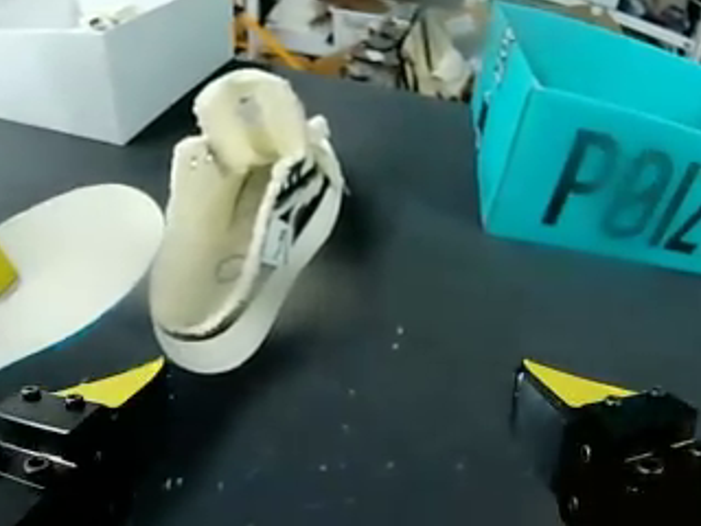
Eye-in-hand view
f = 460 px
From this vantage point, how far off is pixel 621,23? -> 167.9 centimetres.
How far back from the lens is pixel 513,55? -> 38.3 centimetres.
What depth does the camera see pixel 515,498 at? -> 25.5 centimetres.
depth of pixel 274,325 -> 33.7 centimetres.
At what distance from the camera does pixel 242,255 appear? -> 34.9 centimetres.
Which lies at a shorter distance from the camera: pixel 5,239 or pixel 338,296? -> Pixel 5,239.
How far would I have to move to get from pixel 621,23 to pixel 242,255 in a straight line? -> 218.8 centimetres.
